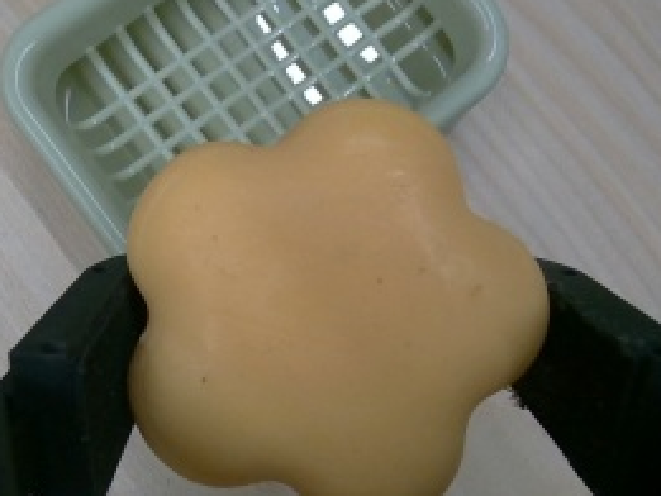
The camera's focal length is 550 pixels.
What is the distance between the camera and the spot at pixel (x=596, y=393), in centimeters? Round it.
roughly 8 cm
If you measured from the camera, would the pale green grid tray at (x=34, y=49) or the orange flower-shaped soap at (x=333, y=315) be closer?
the orange flower-shaped soap
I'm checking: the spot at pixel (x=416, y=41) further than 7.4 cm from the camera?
yes
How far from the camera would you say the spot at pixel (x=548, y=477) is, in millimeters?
roughly 177 mm
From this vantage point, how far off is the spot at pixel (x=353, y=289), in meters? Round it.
roughly 0.07 m
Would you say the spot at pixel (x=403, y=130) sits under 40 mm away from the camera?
no
